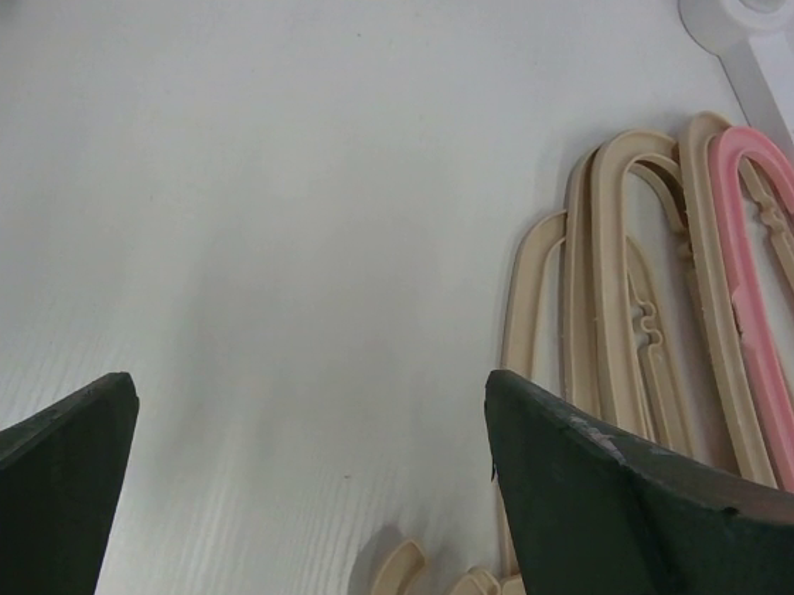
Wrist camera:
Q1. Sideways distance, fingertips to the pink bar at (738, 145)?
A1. About 23.6 centimetres to the right, I think.

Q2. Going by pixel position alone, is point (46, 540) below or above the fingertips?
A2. In the picture, point (46, 540) is below the fingertips.

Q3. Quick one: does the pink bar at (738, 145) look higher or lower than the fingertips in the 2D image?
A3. The pink bar at (738, 145) is higher in the 2D image.

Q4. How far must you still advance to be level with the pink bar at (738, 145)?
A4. Around 20.0 centimetres forward.

